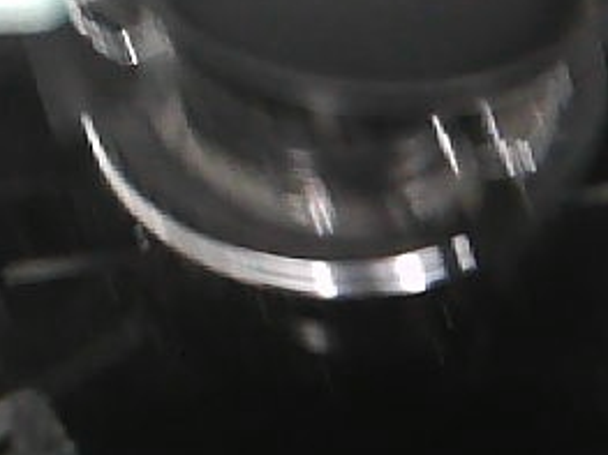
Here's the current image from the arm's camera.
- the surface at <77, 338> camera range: 35.3 cm
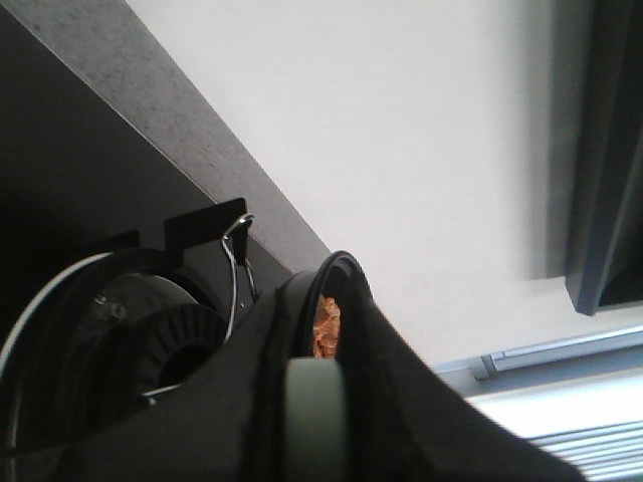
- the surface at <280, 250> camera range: 49.6 cm
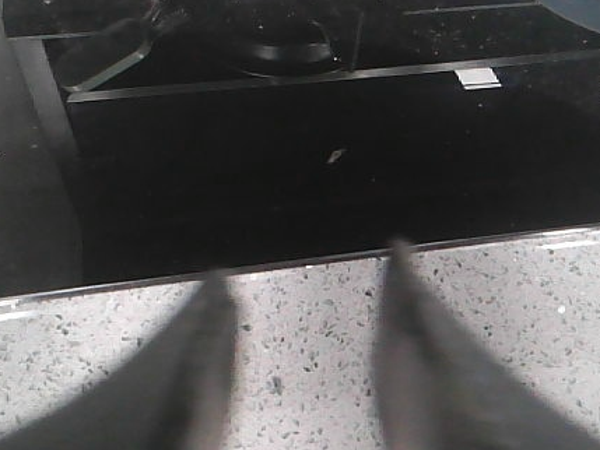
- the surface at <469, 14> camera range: 33.6 cm
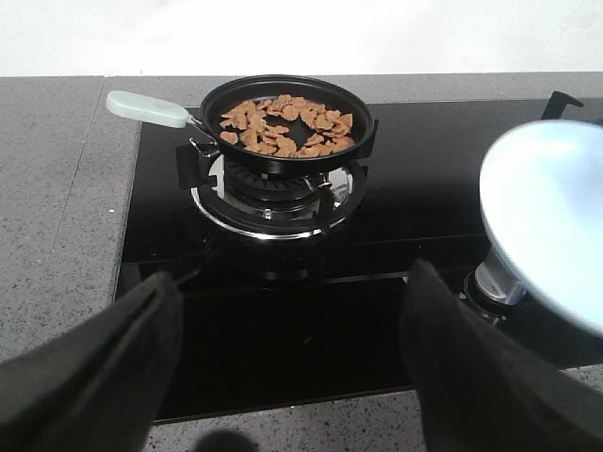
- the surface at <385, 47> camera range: 71.4 cm
